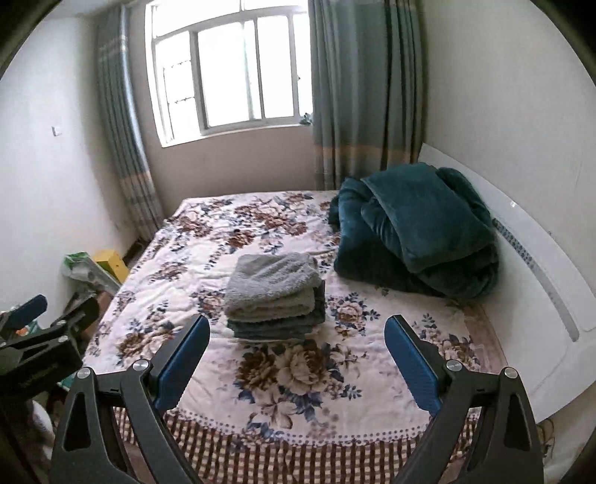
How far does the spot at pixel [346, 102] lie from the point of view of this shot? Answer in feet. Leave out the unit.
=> 4
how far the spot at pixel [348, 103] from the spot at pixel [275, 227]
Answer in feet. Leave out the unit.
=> 3
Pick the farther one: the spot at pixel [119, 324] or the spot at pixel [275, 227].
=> spot at pixel [275, 227]
